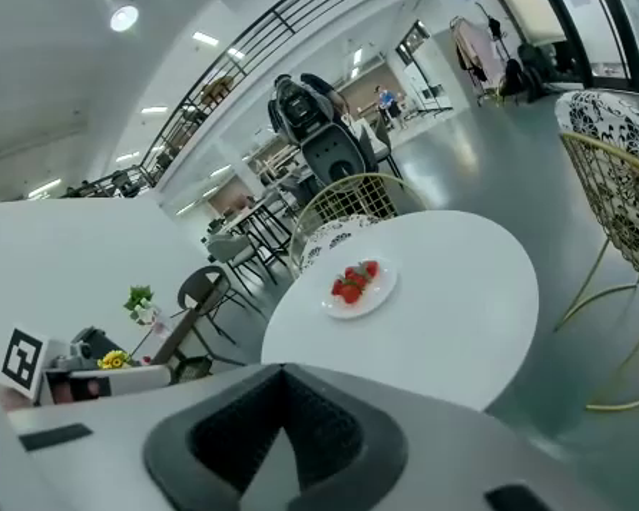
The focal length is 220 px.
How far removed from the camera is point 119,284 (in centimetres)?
203.8

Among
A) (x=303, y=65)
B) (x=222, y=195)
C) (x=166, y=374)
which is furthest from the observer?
(x=222, y=195)

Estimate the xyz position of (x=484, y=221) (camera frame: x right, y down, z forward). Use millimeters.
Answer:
(297, -62, 349)

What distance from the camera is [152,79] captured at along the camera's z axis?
2806 mm

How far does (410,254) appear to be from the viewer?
0.41 m

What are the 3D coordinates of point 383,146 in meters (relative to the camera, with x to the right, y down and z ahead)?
(0.671, -1.110, 2.103)

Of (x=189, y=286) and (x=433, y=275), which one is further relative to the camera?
(x=189, y=286)

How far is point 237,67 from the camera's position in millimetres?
3569

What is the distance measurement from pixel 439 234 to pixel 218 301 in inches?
80.75

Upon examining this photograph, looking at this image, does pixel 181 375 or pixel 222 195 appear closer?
pixel 181 375

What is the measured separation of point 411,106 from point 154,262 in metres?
5.92

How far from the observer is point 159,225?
3075mm

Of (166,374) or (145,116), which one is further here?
(145,116)

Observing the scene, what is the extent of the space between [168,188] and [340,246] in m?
6.00

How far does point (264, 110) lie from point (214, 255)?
364.8 centimetres

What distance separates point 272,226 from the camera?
3332mm

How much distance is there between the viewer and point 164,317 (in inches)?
40.24

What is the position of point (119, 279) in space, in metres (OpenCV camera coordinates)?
(-2.518, 0.295, 2.060)

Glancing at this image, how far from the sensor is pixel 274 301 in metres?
2.02

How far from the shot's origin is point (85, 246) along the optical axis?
182.5cm

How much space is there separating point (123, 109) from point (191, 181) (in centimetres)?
230.7

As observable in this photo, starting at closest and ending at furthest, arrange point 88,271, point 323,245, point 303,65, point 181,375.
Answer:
point 323,245 < point 181,375 < point 88,271 < point 303,65

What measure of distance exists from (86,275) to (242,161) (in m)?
3.82
